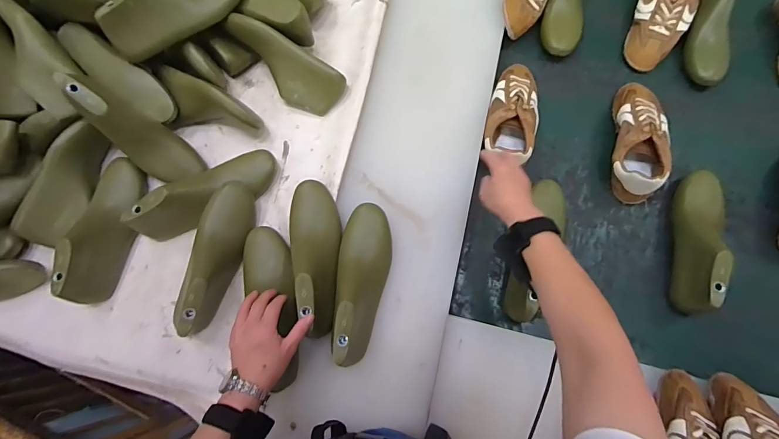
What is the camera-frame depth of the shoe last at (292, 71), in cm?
68.6
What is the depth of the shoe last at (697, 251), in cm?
62.2
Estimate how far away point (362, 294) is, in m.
0.536
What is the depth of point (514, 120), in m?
0.660
